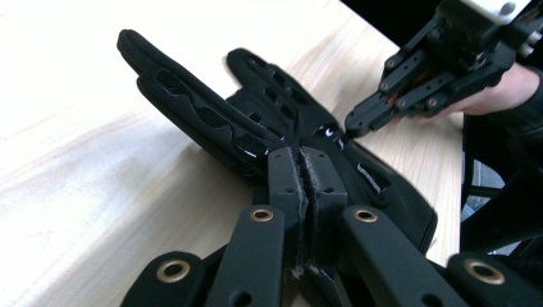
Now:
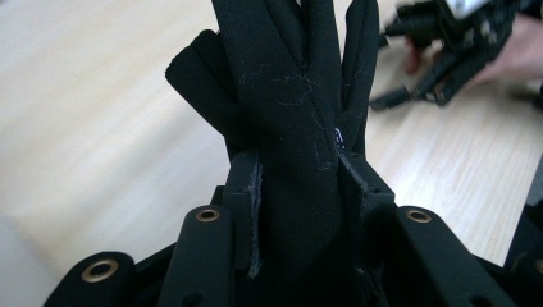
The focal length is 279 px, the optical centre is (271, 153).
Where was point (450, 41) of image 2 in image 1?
moved
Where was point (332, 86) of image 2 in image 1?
moved
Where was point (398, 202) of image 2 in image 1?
hidden
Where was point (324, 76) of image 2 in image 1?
moved
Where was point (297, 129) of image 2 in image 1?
moved
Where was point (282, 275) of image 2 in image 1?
moved
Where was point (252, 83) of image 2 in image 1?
moved
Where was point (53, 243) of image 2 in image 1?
out of view
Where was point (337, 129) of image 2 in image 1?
moved
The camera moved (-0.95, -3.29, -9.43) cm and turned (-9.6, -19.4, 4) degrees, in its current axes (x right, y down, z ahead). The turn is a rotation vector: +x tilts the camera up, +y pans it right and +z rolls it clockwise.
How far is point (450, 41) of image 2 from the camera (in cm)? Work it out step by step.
In image 1: it moved, so can't triangulate
Depth ≈ 26.1 cm
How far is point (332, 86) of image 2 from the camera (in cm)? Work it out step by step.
In image 1: it moved, so can't triangulate
Depth ≈ 10.6 cm
